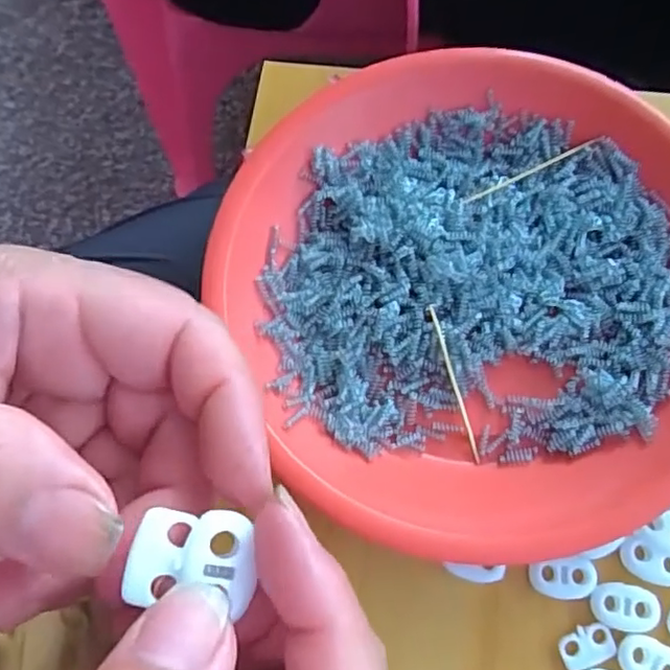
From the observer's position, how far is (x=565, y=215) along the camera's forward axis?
0.826 feet

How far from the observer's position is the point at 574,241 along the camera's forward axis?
0.249 meters

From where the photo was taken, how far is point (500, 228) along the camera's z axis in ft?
0.826

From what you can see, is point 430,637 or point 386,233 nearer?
point 430,637

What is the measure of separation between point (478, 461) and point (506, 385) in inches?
1.21

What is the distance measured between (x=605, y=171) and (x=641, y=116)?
23 millimetres

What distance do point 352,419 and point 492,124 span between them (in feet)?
0.441

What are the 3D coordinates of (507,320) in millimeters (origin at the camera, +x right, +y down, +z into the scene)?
(65, -5, 240)

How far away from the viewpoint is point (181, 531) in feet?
0.412

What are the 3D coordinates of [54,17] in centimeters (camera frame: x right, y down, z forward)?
(-42.9, -48.7, 104.4)

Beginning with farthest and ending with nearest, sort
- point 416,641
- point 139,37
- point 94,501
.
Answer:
1. point 139,37
2. point 416,641
3. point 94,501

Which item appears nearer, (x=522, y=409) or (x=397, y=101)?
(x=522, y=409)

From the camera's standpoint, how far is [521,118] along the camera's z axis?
10.44 inches

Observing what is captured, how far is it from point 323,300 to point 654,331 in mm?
124

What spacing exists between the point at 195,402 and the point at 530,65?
0.676ft

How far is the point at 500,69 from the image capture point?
26.4cm

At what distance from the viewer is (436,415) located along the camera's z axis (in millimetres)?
238

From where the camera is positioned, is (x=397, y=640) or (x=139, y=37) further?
(x=139, y=37)

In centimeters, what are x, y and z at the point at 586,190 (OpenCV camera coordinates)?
(9.9, -5.7, 25.3)

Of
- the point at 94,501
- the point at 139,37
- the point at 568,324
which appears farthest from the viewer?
the point at 139,37

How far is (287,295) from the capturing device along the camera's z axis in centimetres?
24.8

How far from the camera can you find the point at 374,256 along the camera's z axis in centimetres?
25.5

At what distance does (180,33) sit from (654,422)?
2.161ft
